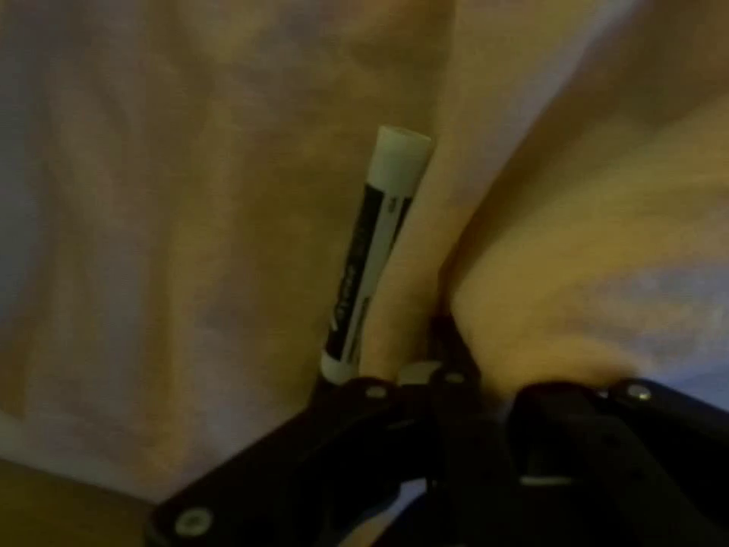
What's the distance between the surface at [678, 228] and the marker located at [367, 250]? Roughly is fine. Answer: They're about 9 centimeters apart.
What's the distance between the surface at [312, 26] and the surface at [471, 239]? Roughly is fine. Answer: They're about 9 centimeters apart.
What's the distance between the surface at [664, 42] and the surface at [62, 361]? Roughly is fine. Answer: They're about 25 centimeters apart.
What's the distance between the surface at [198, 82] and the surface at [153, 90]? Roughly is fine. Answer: They're about 2 centimeters apart.
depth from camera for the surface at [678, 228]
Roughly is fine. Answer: Maybe 14 centimeters.
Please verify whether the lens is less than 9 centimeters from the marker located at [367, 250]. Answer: no
